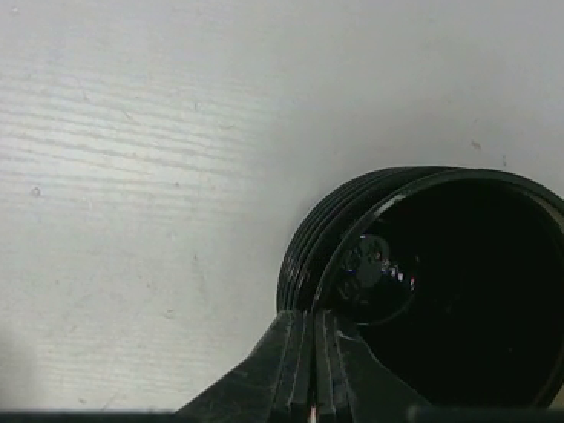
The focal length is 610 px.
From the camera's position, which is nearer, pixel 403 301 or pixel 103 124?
pixel 403 301

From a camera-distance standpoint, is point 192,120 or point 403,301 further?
point 192,120

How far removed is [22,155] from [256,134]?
11.2cm

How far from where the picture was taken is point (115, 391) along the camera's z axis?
303mm

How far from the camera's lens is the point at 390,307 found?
24.5cm

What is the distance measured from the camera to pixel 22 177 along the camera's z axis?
0.294 metres

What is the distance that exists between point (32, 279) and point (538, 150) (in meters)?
0.260

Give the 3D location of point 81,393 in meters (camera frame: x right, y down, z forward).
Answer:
(-0.099, 0.090, 0.302)

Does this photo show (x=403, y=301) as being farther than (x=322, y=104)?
No

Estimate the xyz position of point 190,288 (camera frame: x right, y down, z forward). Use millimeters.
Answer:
(-45, 38, 301)

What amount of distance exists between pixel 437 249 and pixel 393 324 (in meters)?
0.036

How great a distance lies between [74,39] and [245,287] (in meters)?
0.144

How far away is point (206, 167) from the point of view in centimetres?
29.7

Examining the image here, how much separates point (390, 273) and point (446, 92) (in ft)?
0.346

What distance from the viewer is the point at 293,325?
119 millimetres

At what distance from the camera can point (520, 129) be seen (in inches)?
11.83

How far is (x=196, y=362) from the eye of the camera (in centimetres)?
30.3

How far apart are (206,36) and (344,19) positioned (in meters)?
0.067

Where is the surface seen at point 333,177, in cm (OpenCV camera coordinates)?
(2.6, -1.7, 29.9)

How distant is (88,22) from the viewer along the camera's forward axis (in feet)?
0.951

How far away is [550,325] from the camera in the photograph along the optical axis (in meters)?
0.183
